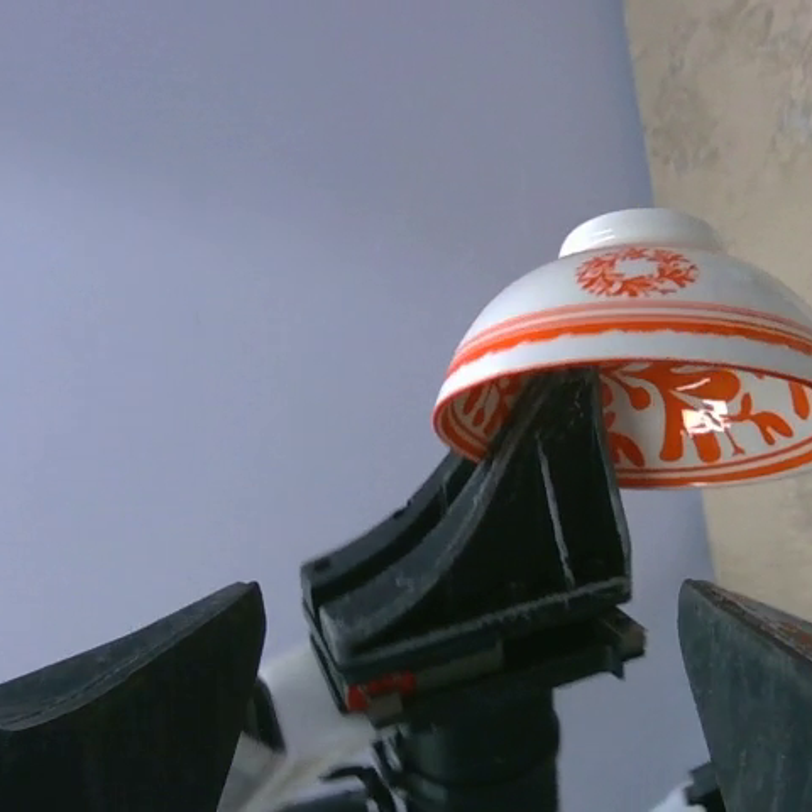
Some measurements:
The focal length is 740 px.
Which side of the bowl at pixel x=709, y=347 would you tap to send it toward the middle of the picture, right or left?
right
If a hook dragged the bowl at pixel x=709, y=347 horizontally until it lined up with the picture's centre, would it move left or right?
left
